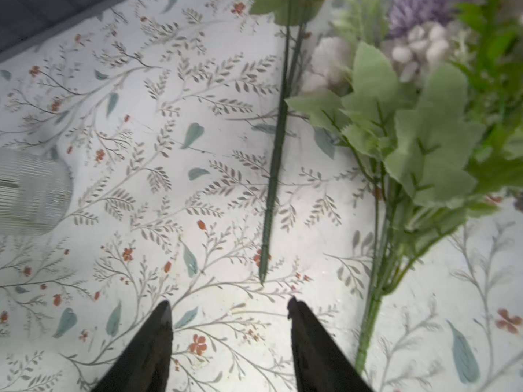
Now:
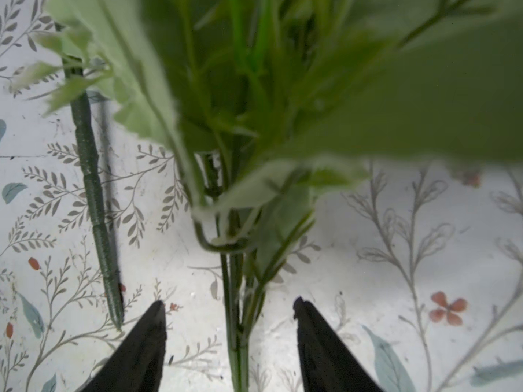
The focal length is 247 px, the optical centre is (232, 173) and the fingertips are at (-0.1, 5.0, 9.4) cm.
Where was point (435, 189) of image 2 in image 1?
[507, 243]
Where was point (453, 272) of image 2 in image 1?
[514, 298]
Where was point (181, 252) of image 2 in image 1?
[320, 242]
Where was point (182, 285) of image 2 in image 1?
[316, 264]
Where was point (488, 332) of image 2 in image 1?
out of view
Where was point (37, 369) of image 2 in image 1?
[183, 299]
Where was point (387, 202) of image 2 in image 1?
[474, 244]
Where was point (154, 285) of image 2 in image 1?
[294, 260]
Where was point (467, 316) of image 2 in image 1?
[521, 329]
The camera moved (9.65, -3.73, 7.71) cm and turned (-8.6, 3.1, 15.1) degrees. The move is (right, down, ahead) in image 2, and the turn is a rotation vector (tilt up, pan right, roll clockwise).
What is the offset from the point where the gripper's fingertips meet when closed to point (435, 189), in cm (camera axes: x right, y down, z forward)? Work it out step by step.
In image 1: (507, 243)
Lens distortion: small, but non-square pixels can throw off triangulation
Estimated depth ≈ 10.5 cm
Right of the camera = (x - centre x) · depth / focal length = (435 - 232) · 10.5 / 247 = 8.6 cm
Down from the camera = (y - centre y) · depth / focal length = (189 - 173) · 10.5 / 247 = 0.7 cm
Offset = (right, down, depth) - fingertips = (8.6, 0.7, 10.5) - (-0.1, 5.0, 9.4) = (8.7, -4.3, 1.1) cm
Would the fingertips close on that exact spot? no
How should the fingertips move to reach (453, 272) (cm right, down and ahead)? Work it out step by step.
In image 1: (514, 298)
Lens distortion: small
Without the rotation = (514, 298) rotated by (8.6, -3.1, -15.1) degrees = (491, 182)
Disparity in y = 182 - 272 = -90 px
Pixels from centre = 182 - 173 = 9 px
Depth = (focal length · move down - pixels from centre · move ahead) / disparity = (247 · (-3.73) - 9 · 7.71) / (-90) = (-921.31 - 69.39) / (-90) = -990.7 / (-90) = 11.0 cm
Right of the camera ≈ 9.9 cm
Down from the camera ≈ 4.1 cm
Offset = (right, down, depth) - fingertips = (9.9, 4.1, 11.0) - (-0.1, 5.0, 9.4) = (10.0, -0.9, 1.6) cm
Would the fingertips close on that exact spot? no
